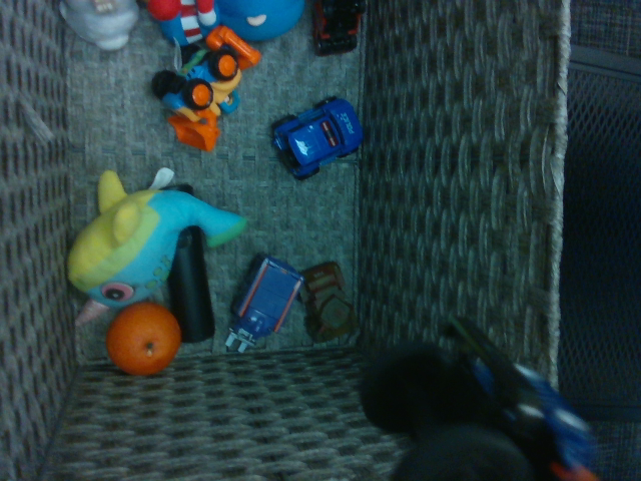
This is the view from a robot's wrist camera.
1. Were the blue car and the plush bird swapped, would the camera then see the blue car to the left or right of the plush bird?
left
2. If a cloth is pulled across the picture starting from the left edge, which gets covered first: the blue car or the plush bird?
the plush bird
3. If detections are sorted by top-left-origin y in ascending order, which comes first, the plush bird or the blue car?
the blue car
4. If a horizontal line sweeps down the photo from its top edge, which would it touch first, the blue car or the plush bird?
the blue car
